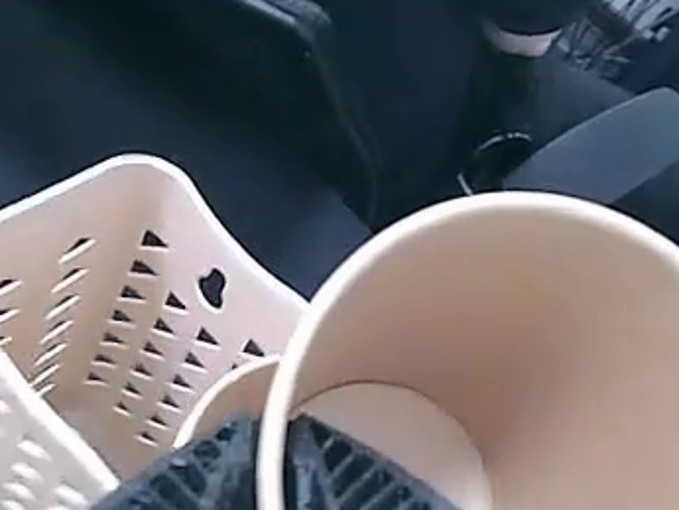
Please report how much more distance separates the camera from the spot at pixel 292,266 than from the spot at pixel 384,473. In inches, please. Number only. 12.7
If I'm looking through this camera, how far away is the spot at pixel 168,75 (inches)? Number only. 18.2
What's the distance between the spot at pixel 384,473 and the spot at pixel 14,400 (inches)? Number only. 5.4
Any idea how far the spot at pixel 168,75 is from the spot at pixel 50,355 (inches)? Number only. 7.8
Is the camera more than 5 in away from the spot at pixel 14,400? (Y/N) Y
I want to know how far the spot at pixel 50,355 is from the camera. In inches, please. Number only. 12.3
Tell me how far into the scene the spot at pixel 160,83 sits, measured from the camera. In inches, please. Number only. 18.1
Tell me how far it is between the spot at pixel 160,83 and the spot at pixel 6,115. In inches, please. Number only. 3.1
